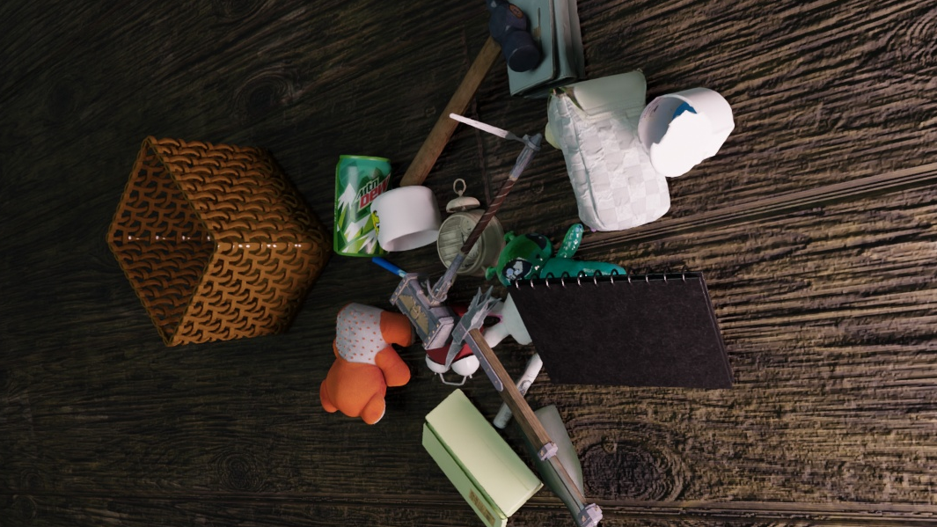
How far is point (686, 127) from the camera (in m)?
0.799
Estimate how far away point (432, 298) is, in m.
1.006
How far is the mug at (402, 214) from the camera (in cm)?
114.4
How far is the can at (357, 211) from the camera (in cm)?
119.4
